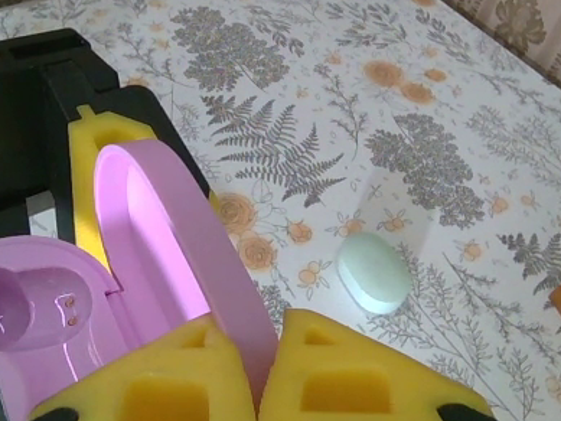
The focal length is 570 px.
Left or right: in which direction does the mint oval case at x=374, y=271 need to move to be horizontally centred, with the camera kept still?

Left.

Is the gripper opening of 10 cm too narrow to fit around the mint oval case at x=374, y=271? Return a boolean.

False

